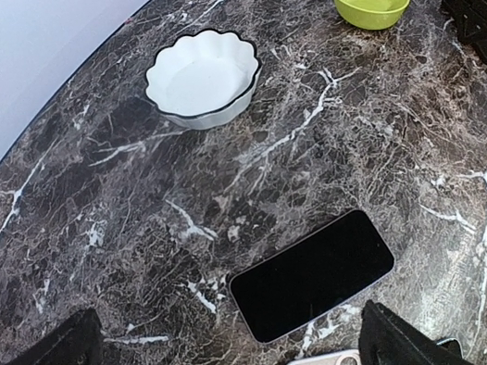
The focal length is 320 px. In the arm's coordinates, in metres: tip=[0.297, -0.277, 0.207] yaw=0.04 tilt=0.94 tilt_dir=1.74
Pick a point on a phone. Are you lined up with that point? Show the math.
Phone: at (290, 289)
Where the gripper would land, going straight down: (267, 324)
Error right in the image ≈ 0.021 m
Error up in the image ≈ 0.031 m
Image right, in the arm's axes = (cos(yaw), sin(yaw)) = (cos(0.04), sin(0.04)) = (0.999, 0.040)
Image up, in the arm's axes = (-sin(yaw), cos(yaw)) = (-0.040, 0.999)
Move = error right × image right + error up × image up = 0.021 × (0.999, 0.040) + 0.031 × (-0.040, 0.999) = (0.020, 0.032) m
Target = tip + move = (0.297, -0.277) + (0.020, 0.032) = (0.317, -0.245) m
Distance to move = √(0.020² + 0.032²) = 0.038 m
Lined up (within 0.02 m)? 0.038 ≥ 0.02, so no
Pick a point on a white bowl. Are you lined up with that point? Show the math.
White bowl: at (201, 78)
Where the gripper would land, going straight down: (267, 324)
Error right in the image ≈ -0.065 m
Error up in the image ≈ 0.288 m
Image right, in the arm's axes = (cos(yaw), sin(yaw)) = (cos(0.04), sin(0.04)) = (0.999, 0.040)
Image up, in the arm's axes = (-sin(yaw), cos(yaw)) = (-0.040, 0.999)
Move = error right × image right + error up × image up = -0.065 × (0.999, 0.040) + 0.288 × (-0.040, 0.999) = (-0.076, 0.285) m
Target = tip + move = (0.297, -0.277) + (-0.076, 0.285) = (0.221, 0.008) m
Distance to move = √((-0.076)² + 0.285²) = 0.295 m
Lined up (within 0.02 m)? 0.295 ≥ 0.02, so no
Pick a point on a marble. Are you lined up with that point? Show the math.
Marble: at (125, 214)
Where the gripper would land, going straight down: (267, 324)
Error right in the image ≈ -0.151 m
Error up in the image ≈ 0.117 m
Image right, in the arm's axes = (cos(yaw), sin(yaw)) = (cos(0.04), sin(0.04)) = (0.999, 0.040)
Image up, in the arm's axes = (-sin(yaw), cos(yaw)) = (-0.040, 0.999)
Move = error right × image right + error up × image up = -0.151 × (0.999, 0.040) + 0.117 × (-0.040, 0.999) = (-0.156, 0.111) m
Target = tip + move = (0.297, -0.277) + (-0.156, 0.111) = (0.141, -0.166) m
Distance to move = √((-0.156)² + 0.111²) = 0.191 m
Lined up (within 0.02 m)? 0.191 ≥ 0.02, so no
